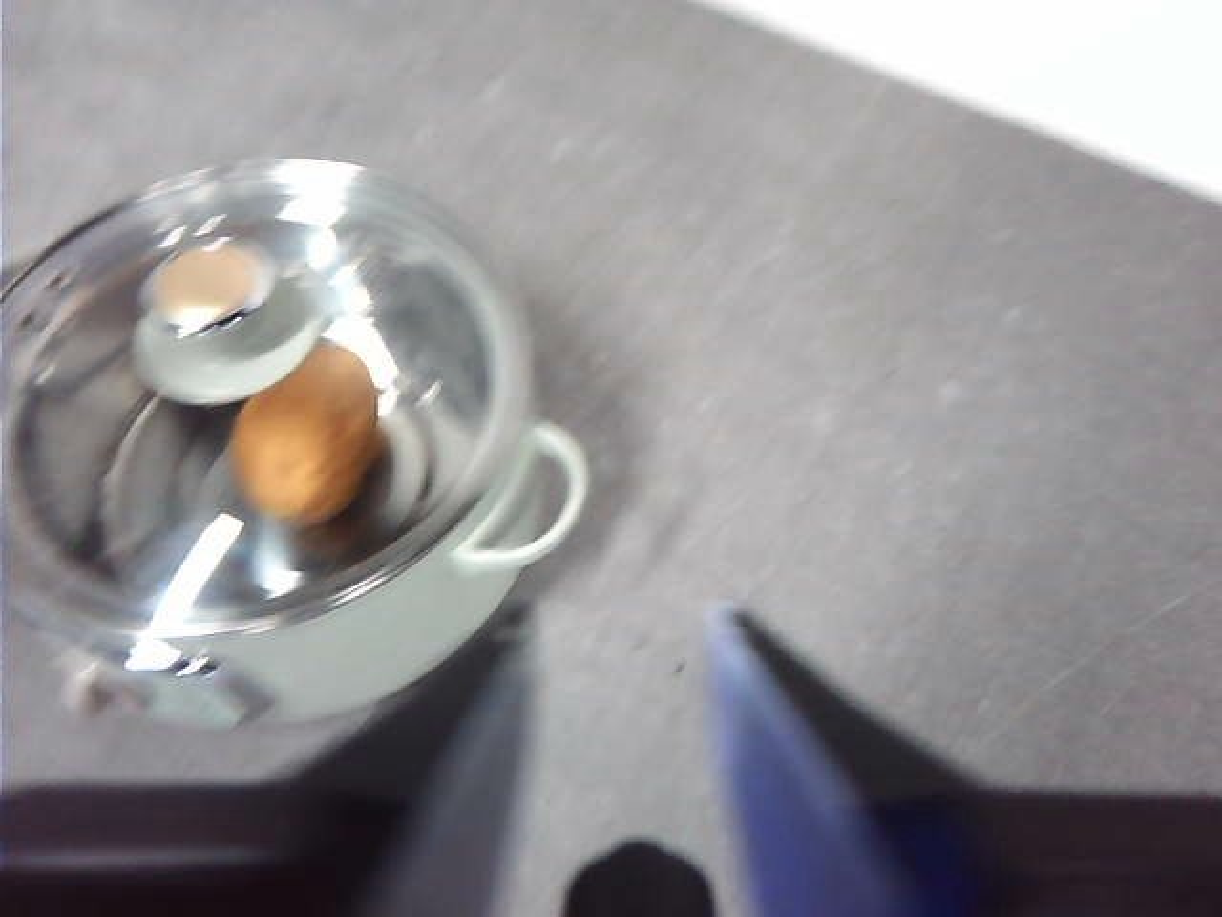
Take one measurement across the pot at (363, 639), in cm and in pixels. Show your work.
Actual size ≈ 27.3 cm
Edges: (277, 158), (313, 719)
Apparent size = √((313 − 277)² + (719 − 158)²) = 562 px
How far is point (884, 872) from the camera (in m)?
0.071
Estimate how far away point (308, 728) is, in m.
0.437
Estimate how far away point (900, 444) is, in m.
0.534
